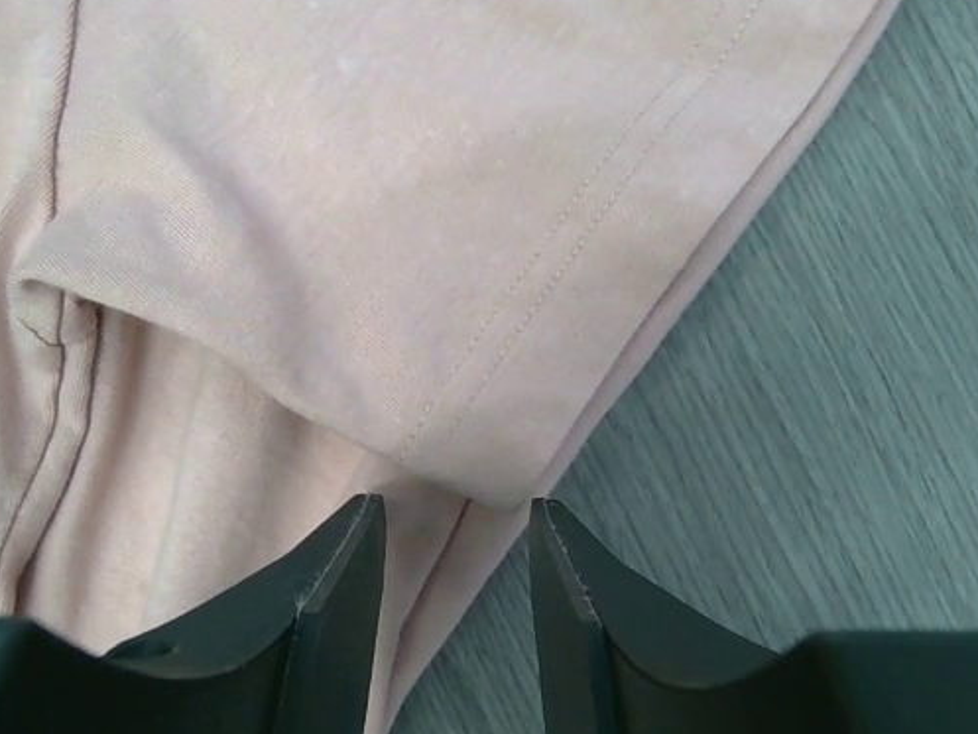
forward gap from the fingertips along the tool axis to the pink cloth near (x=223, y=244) = 4.1 cm
L/R of the pink cloth w.r.t. gripper = left
